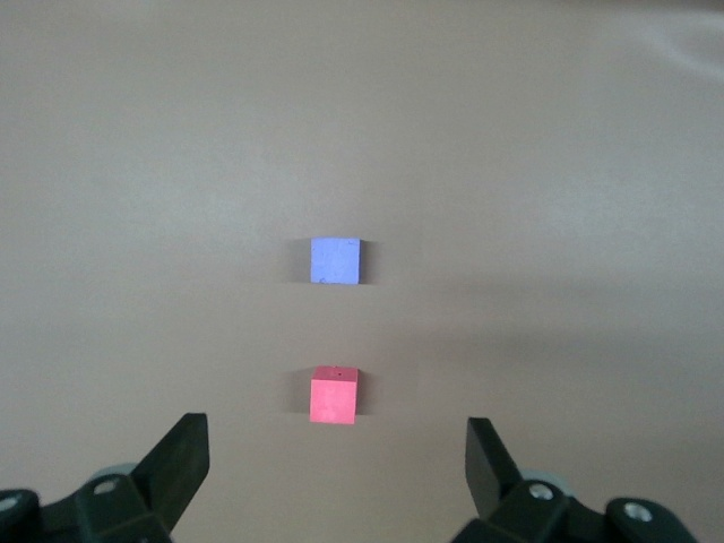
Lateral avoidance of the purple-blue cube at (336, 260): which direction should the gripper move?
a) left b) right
b
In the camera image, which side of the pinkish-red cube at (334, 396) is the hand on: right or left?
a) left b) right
b
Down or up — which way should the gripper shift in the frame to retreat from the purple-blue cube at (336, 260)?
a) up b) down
b
